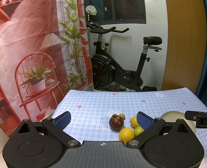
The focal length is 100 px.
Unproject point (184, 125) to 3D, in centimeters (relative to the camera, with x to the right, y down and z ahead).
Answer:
(7.5, 3.8, 6.8)

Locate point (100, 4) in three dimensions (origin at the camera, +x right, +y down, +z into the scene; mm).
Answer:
(-64, -1375, 1379)

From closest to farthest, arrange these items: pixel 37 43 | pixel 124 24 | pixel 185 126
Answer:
pixel 185 126, pixel 37 43, pixel 124 24

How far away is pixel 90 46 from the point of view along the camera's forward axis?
1.54 m

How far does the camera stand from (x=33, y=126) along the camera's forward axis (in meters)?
0.07

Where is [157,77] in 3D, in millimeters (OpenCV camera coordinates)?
(758, -98, 1322)

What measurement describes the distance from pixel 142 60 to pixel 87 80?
719 millimetres

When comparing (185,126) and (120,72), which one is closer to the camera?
(185,126)

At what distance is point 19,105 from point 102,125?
27.90 inches

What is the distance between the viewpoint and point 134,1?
1.07 m

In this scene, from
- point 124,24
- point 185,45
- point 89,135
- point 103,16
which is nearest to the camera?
point 89,135

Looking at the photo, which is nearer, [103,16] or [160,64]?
[160,64]

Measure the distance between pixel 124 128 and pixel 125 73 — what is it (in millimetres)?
777

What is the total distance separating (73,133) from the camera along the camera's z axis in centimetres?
38.8

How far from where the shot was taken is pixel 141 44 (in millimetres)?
1238

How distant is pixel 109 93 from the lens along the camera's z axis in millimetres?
638

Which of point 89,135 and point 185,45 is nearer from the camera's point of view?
point 89,135

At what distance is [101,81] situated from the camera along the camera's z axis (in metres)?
1.47

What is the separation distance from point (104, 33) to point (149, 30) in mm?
627

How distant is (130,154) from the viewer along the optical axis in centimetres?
4.7

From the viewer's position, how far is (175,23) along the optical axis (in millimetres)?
476

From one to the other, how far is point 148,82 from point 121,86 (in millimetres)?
404

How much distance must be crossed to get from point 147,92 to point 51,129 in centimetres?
62.4
